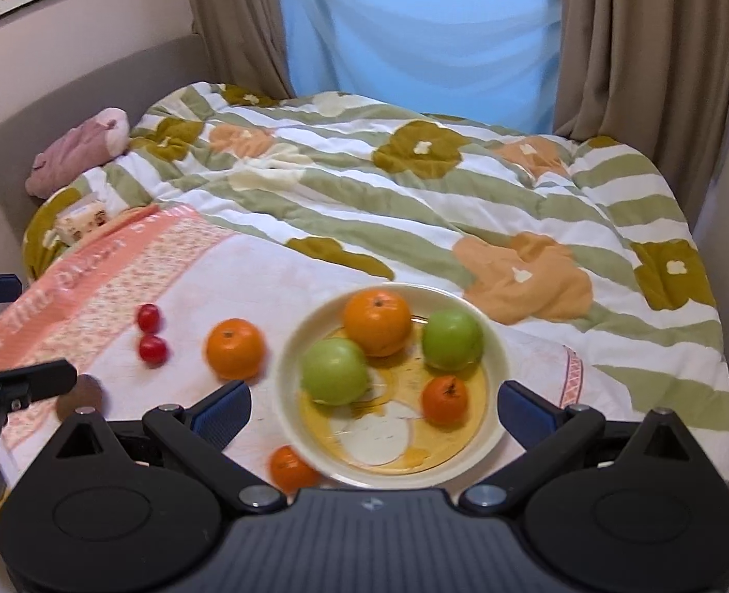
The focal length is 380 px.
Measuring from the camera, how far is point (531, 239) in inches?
28.25

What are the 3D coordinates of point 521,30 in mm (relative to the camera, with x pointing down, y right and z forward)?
(-937, 550, 1041)

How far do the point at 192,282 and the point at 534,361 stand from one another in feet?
1.272

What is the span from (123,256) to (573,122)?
124.0cm

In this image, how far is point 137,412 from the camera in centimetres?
31.3

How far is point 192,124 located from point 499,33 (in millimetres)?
1116

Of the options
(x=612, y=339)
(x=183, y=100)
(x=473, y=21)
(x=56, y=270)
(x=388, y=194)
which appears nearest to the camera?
(x=56, y=270)

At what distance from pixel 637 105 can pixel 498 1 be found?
60.8cm

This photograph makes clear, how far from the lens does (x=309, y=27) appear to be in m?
1.344

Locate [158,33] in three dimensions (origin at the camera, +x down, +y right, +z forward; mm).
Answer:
(-1127, -895, 1196)

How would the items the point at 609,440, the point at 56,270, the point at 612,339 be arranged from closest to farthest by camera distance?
the point at 609,440 → the point at 56,270 → the point at 612,339

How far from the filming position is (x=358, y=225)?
78.5cm

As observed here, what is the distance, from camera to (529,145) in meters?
0.991

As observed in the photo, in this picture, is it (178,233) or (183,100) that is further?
(183,100)

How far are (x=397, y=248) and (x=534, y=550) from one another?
69.3cm

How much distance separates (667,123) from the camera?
844 mm

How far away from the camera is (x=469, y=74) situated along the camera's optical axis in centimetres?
123.2

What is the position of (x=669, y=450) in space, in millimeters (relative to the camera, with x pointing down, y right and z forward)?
(36, 70, 63)

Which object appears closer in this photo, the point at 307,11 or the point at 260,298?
the point at 260,298

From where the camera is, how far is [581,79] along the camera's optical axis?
0.889m

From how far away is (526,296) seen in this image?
62.1 cm

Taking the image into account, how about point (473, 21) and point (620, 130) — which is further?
point (473, 21)

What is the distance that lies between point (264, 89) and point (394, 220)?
115.4 centimetres
